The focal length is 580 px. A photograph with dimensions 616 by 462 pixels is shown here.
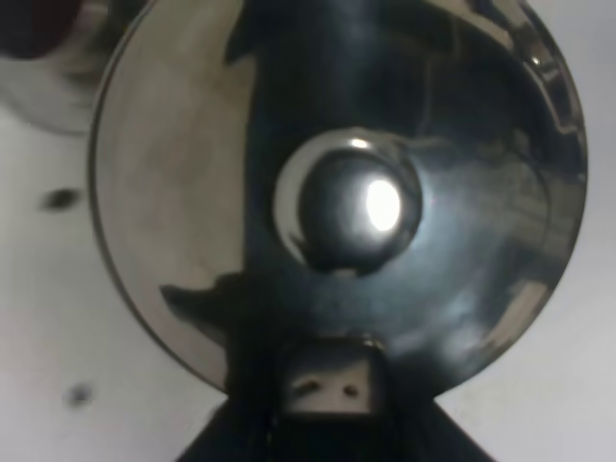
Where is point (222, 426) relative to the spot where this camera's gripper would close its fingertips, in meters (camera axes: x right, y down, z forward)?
(-0.017, -0.001, -0.034)

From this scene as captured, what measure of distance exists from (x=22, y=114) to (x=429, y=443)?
0.750 feet

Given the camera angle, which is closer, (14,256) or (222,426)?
(222,426)

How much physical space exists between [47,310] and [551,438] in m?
0.215

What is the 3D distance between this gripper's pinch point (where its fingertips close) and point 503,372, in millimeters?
131

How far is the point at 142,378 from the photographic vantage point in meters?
0.250

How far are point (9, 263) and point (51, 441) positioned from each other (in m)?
0.082

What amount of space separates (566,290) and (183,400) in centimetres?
16.0

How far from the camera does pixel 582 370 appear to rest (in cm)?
22.5

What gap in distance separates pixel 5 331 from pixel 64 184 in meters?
0.074

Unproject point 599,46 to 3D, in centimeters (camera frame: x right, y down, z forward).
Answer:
(10.5, -6.9, 21.6)

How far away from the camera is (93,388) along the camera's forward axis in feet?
0.840

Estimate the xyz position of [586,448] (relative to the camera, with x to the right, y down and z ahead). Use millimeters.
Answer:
(104, 81, 224)

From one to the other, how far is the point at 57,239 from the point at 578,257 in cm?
21.3

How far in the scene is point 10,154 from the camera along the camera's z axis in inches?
9.97

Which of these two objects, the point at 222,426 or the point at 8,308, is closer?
the point at 222,426

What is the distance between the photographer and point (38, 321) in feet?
0.851

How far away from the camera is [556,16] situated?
0.713 feet

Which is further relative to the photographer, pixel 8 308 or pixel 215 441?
pixel 8 308

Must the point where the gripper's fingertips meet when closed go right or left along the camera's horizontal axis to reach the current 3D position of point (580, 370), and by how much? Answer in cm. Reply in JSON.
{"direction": "right", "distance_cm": 9.9}

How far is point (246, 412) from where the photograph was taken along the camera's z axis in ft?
0.309

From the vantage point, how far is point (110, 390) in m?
0.254

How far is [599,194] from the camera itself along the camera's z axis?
22.0cm

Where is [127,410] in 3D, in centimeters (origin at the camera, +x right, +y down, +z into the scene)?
(-8.0, 7.5, 25.3)

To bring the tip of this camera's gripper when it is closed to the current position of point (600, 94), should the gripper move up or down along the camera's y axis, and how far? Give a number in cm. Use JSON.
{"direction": "up", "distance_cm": 8.2}
